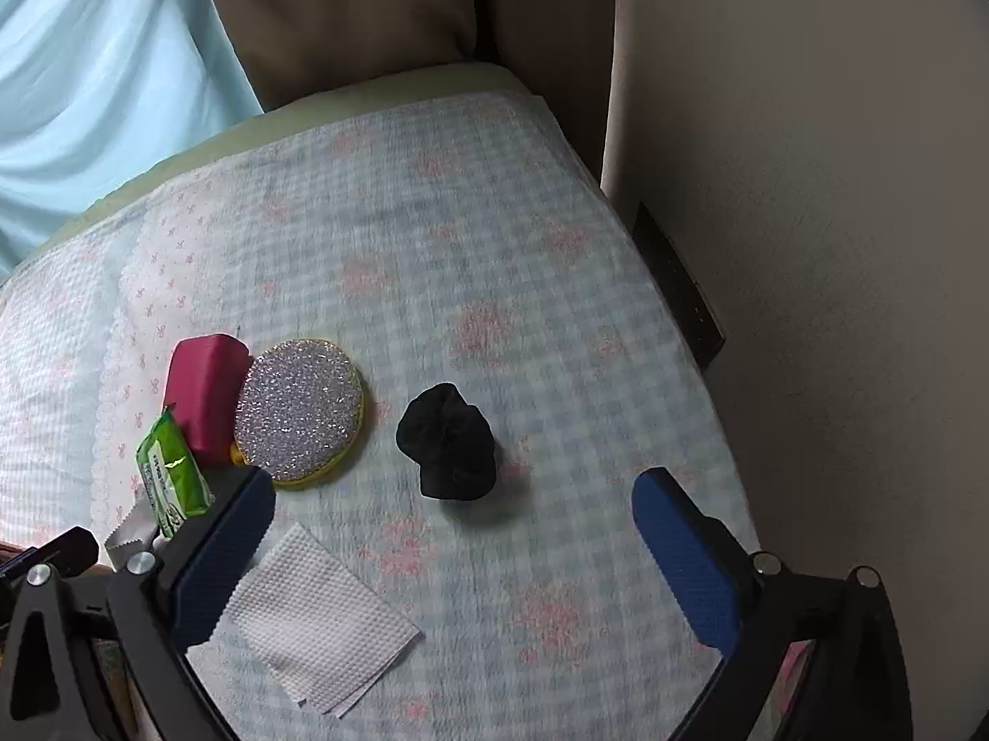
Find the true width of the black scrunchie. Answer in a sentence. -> I'd estimate 4.6 centimetres.
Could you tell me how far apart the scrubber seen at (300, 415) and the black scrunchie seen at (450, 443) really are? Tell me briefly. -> roughly 11.7 centimetres
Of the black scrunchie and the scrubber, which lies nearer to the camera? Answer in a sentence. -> The black scrunchie is closer.
